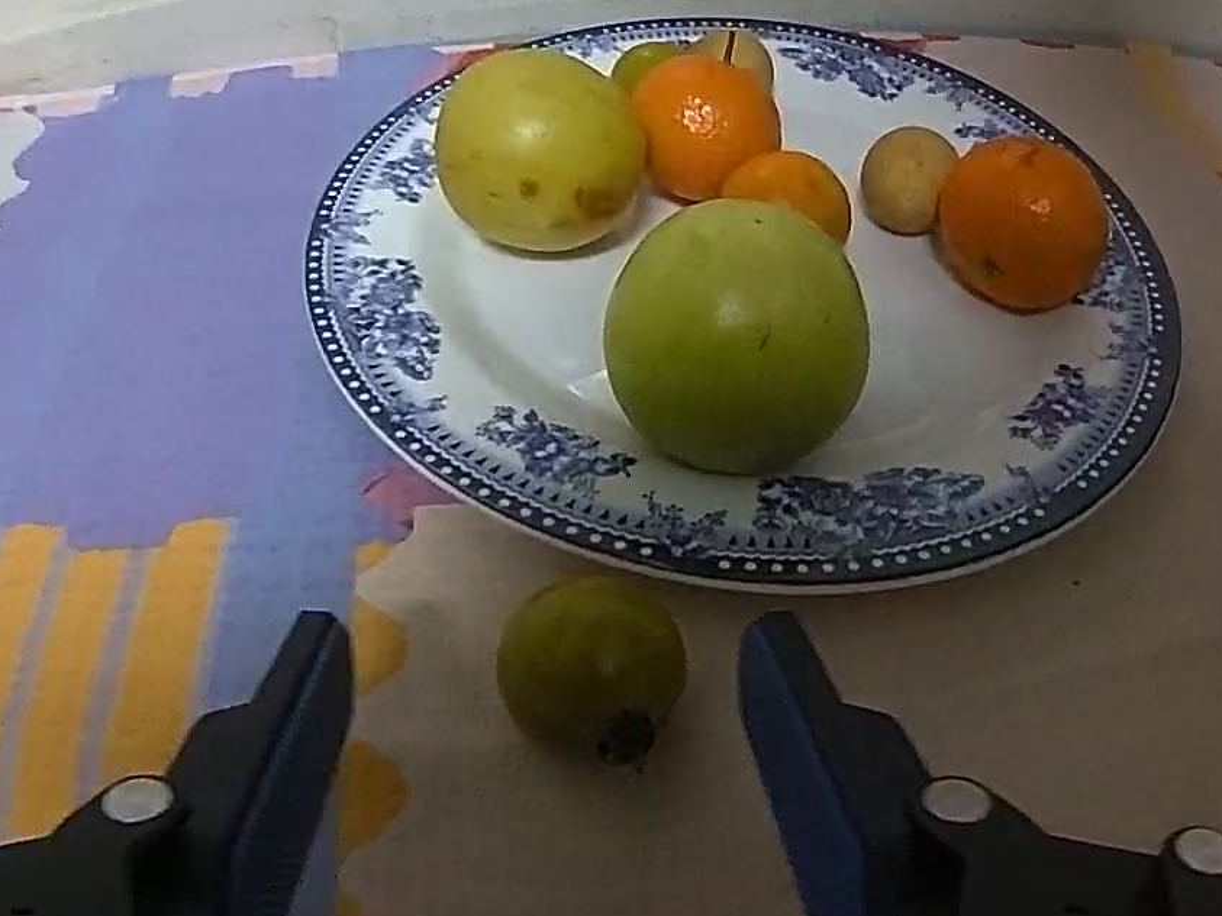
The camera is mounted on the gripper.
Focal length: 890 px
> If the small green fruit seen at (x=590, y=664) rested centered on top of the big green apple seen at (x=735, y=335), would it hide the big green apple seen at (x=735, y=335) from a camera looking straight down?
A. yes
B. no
B
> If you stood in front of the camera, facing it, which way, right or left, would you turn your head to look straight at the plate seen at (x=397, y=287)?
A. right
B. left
A
